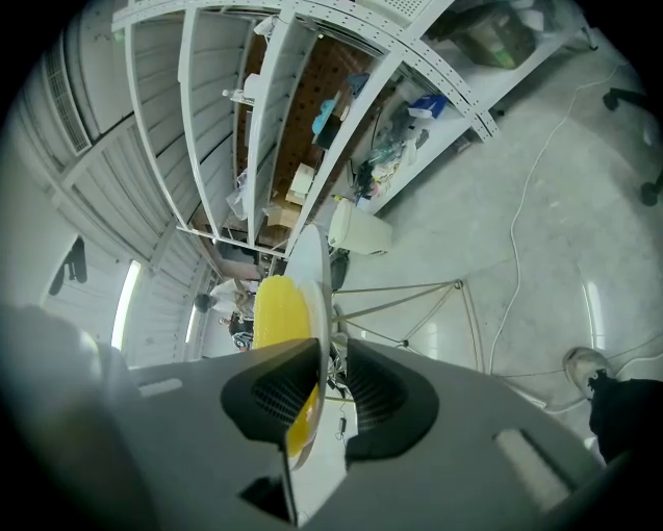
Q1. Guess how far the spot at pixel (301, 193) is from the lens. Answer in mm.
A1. approx. 1022mm

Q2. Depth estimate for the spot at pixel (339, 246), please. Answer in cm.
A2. approx. 91.7cm

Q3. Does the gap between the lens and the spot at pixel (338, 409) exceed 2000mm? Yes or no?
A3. no

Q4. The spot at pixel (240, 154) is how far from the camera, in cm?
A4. approx. 119.6cm

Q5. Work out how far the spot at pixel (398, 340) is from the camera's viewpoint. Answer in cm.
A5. approx. 73.5cm

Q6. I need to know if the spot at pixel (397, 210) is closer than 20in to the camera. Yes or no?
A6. no

